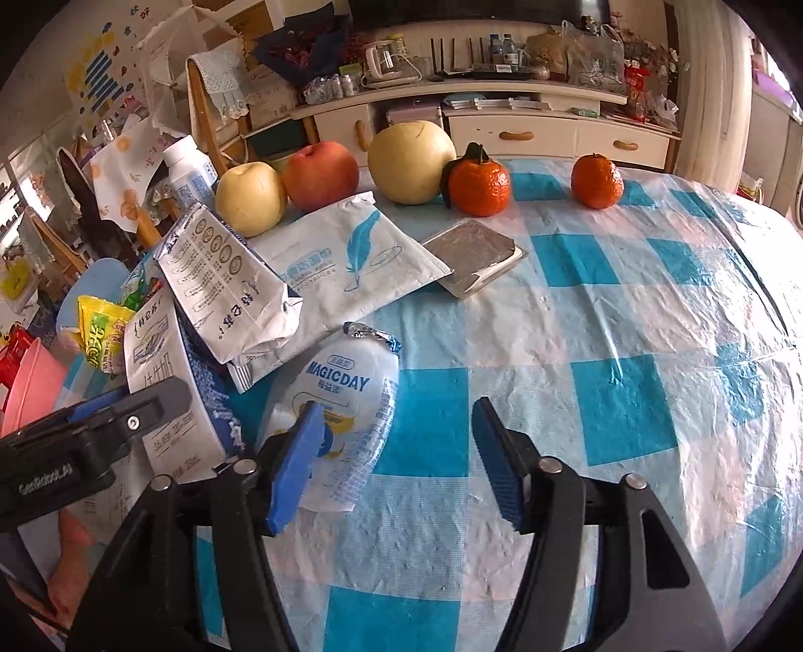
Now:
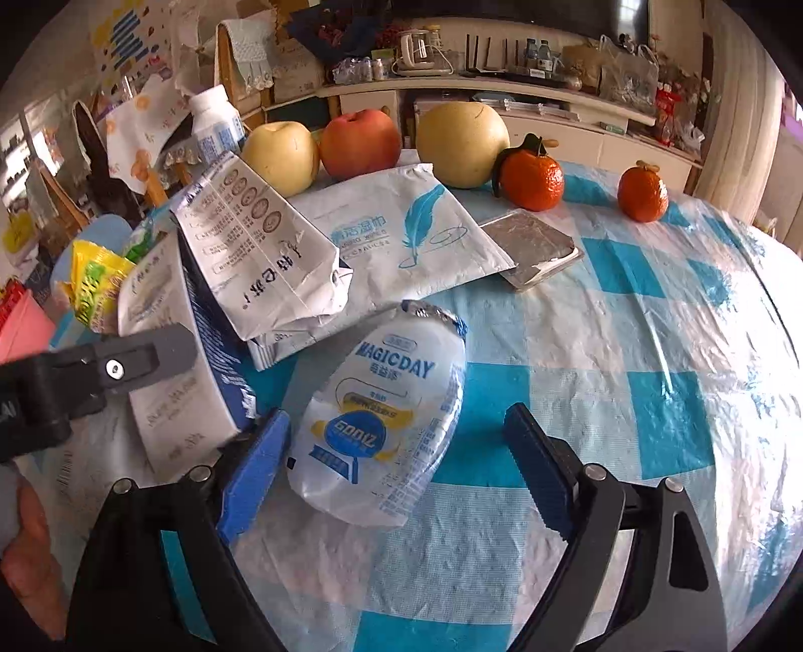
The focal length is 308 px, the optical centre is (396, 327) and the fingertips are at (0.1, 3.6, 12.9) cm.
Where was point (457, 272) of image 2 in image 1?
[395, 288]
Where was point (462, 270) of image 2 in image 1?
[399, 285]
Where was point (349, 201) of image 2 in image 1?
[299, 239]
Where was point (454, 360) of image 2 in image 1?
[386, 374]
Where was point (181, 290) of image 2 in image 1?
[176, 336]
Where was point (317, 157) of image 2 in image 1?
[284, 192]
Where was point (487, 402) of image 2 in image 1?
[427, 405]
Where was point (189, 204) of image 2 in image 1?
[169, 252]
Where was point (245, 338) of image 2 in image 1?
[223, 361]
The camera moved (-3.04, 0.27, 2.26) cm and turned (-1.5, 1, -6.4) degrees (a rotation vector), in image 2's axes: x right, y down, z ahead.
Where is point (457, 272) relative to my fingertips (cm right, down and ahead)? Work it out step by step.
Same point in image 1: (395, 288)
Lens distortion: small
Without the rotation = (395, 288) rotated by (1.5, -1, 6.4) degrees = (394, 280)
Parallax in x = 394 − 457 = -63 px
Pixels from centre = 394 − 396 = -2 px
Depth = (focal length × move right − pixels from centre × move ahead) / parallax = (308 × (-3.04) − (-2) × 2.26) / (-63) = (-936.32 − (-4.52)) / (-63) = -931.8 / (-63) = 14.8 cm
Right of the camera = (x − centre x) × depth / focal length = (457 − 396) × 14.8 / 308 = 2.9 cm
Down from the camera = (y − centre y) × depth / focal length = (272 − 327) × 14.8 / 308 = -2.6 cm
From the fingertips = (right, down, depth) − fingertips = (2.9, -2.6, 14.8) − (0.1, 3.6, 12.9) = (2.8, -6.2, 1.9) cm
Between the fingers? no
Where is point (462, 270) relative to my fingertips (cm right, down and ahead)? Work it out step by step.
Same point in image 1: (399, 285)
Lens distortion: small
Without the rotation = (399, 285) rotated by (1.5, -1, 6.4) degrees = (399, 277)
Parallax in x = 399 − 462 = -63 px
Pixels from centre = 399 − 396 = 3 px
Depth = (focal length × move right − pixels from centre × move ahead) / parallax = (308 × (-3.04) − 3 × 2.26) / (-63) = (-936.32 − 6.78) / (-63) = -943.1 / (-63) = 15.0 cm
Right of the camera ≈ 3.3 cm
Down from the camera ≈ -2.9 cm
From the fingertips = (right, down, depth) − fingertips = (3.3, -2.9, 15.0) − (0.1, 3.6, 12.9) = (3.2, -6.5, 2.1) cm
Between the fingers? no
